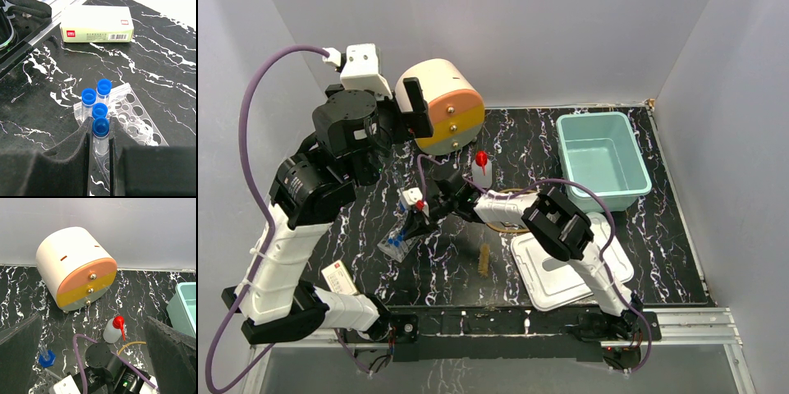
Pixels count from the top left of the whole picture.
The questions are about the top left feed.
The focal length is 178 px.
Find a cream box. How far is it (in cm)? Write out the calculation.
Pixel: (97, 23)
Opposite edges: (60, 23), (132, 23)
Size in the image = 132 − 60 = 72 px
Actual size ≈ 11.2 cm
Depth = focal length × actual size / size in the image = 178 × 11.2 / 72 = 27.7 cm
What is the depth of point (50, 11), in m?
0.273
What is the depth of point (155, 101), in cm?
25.8
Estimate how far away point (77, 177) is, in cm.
6.4
